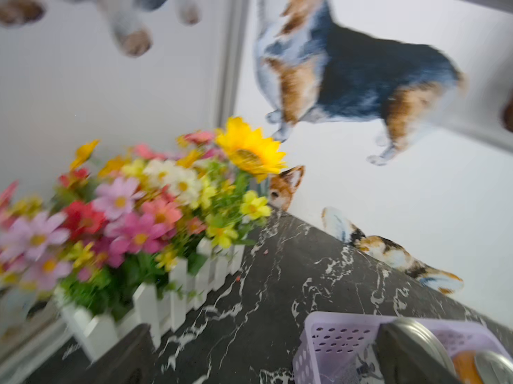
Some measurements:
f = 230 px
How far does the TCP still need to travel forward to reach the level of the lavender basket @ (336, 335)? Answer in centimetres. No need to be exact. 12
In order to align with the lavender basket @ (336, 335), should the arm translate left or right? right
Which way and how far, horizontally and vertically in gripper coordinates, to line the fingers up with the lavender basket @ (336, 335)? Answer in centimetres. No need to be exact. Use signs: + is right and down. [8, 17]
